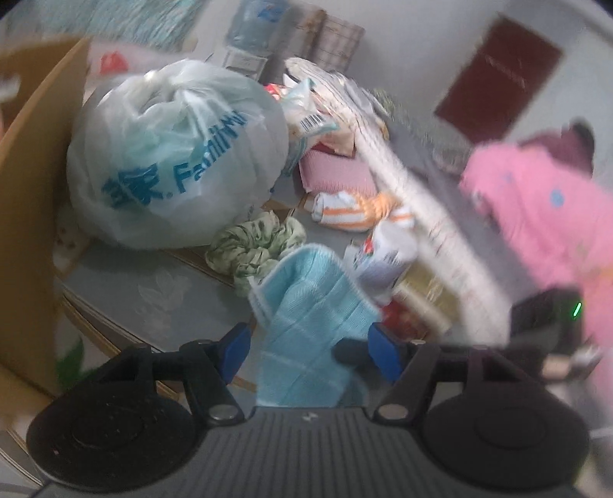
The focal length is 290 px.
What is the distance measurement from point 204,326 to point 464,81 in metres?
2.939

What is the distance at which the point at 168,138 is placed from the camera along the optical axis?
173 millimetres

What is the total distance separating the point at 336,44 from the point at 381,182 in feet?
5.231

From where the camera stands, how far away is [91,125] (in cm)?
15.7

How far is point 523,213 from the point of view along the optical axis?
22.12 inches

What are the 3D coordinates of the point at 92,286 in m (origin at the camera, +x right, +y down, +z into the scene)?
(-0.153, 0.025, 0.163)

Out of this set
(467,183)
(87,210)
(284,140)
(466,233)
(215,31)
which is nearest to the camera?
(87,210)

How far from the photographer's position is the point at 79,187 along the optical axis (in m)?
0.159

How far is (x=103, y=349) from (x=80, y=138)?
15.6cm

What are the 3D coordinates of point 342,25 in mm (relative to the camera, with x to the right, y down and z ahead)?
(221, -1395, 1376)

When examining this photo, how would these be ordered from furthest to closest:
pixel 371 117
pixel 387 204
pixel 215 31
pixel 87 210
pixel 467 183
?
pixel 215 31
pixel 467 183
pixel 371 117
pixel 387 204
pixel 87 210

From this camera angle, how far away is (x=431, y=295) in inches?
11.09

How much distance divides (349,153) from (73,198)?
1.280ft

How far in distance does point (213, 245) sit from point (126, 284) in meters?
0.076

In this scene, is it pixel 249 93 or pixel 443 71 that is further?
pixel 443 71

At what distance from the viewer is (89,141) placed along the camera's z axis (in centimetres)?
15.7

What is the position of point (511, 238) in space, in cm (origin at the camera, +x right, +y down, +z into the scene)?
(48.8, -3.1, 55.6)

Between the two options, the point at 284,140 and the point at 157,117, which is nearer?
the point at 157,117

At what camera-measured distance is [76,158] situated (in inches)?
6.15

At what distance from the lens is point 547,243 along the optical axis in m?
0.546

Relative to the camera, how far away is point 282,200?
0.318m

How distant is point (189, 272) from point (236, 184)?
0.077 m

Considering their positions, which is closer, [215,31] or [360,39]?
[215,31]
